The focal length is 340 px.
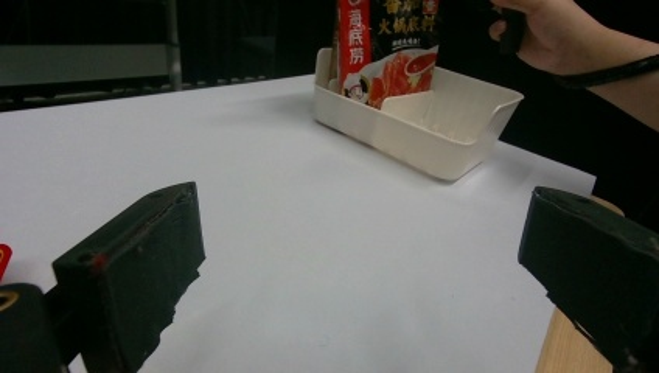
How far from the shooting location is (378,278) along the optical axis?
238 millimetres

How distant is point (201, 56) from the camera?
224.4cm

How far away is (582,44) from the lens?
0.31m

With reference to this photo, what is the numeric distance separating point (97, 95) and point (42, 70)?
54.3 centimetres

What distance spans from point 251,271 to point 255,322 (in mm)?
39

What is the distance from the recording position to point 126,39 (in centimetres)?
166.9

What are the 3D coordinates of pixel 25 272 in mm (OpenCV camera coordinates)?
(-176, 50, 194)

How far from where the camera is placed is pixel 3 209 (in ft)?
0.77

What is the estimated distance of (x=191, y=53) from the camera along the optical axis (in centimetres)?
218.5

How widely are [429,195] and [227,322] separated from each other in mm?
238

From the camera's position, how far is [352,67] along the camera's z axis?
1.323 feet

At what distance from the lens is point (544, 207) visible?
82 millimetres

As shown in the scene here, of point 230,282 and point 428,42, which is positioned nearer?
point 230,282

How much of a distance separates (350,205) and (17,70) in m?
1.66

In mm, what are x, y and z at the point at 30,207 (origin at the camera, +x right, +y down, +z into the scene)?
(-213, 14, 238)

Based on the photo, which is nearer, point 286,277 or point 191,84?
point 286,277

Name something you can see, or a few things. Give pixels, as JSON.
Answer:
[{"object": "white bin", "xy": [435, 131]}]

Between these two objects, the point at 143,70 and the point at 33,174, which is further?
the point at 143,70
